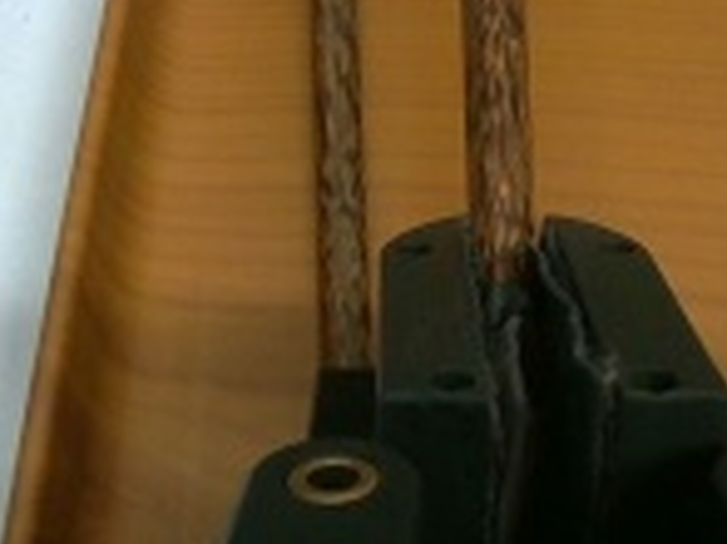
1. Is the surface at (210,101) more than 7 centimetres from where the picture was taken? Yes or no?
Yes.
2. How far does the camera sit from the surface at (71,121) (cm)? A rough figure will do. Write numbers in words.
Sixteen centimetres.
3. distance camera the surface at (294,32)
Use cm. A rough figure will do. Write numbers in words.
Sixteen centimetres.
